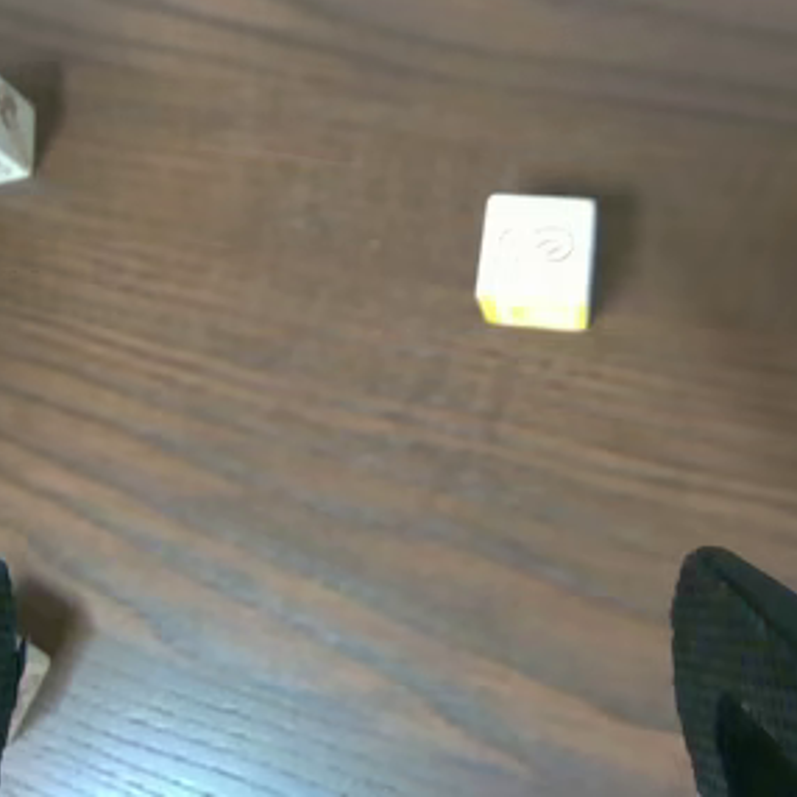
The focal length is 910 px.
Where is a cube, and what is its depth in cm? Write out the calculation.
Location: (536, 268)
Edges: (479, 256), (593, 266)
Span in the image = √((593 - 479)² + (266 - 256)²) = 114 px
True span ≈ 3.1 cm
Depth = focal length × true span / span in the image = 910 × 3.1 / 114 = 24.7 cm
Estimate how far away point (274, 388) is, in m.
0.287
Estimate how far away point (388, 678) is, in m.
0.251
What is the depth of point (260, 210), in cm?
30.8
